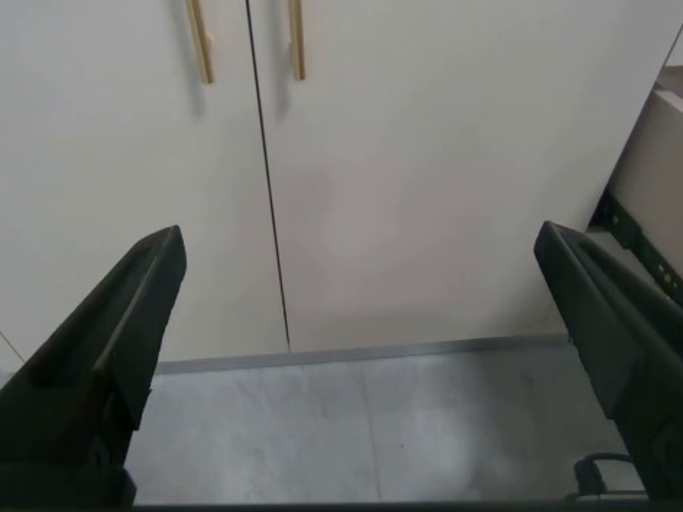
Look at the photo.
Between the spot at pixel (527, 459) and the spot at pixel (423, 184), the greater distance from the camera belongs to the spot at pixel (527, 459).
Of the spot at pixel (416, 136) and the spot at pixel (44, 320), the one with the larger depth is the spot at pixel (44, 320).
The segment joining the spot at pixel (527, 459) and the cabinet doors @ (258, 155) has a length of 612 millimeters.
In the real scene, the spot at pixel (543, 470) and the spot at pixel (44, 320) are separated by 754 millimeters, point to point.
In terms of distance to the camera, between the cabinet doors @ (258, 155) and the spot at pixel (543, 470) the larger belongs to the spot at pixel (543, 470).
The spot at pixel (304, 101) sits 458 millimeters from the camera.
